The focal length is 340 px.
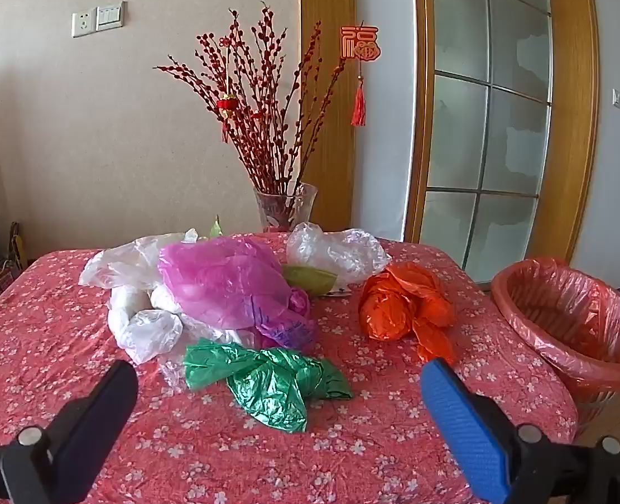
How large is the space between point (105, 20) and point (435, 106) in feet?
4.127

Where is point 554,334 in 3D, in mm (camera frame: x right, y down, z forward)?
(458, 142, 504)

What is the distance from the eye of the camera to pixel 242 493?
0.598ft

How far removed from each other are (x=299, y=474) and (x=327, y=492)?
0.024 metres

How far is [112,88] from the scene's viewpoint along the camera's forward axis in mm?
799

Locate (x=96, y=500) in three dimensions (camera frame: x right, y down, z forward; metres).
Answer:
(-0.141, 0.167, 0.152)

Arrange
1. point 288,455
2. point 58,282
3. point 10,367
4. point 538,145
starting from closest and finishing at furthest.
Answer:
point 288,455
point 10,367
point 58,282
point 538,145

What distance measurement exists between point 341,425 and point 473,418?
19.2 cm

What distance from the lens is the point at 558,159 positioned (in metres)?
1.362

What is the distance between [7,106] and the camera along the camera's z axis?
715mm

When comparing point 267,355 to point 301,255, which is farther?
point 301,255

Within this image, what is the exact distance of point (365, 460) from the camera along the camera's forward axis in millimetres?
212

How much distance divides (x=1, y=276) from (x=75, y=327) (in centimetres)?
81.8

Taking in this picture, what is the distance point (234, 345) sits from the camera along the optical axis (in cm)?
28.0

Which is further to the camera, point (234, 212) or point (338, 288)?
point (234, 212)

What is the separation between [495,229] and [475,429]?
179.9 centimetres

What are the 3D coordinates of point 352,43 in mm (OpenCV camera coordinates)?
(78, -349, 498)

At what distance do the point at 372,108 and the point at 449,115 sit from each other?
1.845ft

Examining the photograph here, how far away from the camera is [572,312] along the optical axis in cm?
47.3

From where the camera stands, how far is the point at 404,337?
346 mm

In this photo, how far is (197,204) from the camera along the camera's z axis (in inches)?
39.39

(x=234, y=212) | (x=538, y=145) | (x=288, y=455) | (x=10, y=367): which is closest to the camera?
(x=288, y=455)

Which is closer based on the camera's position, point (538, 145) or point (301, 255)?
point (301, 255)
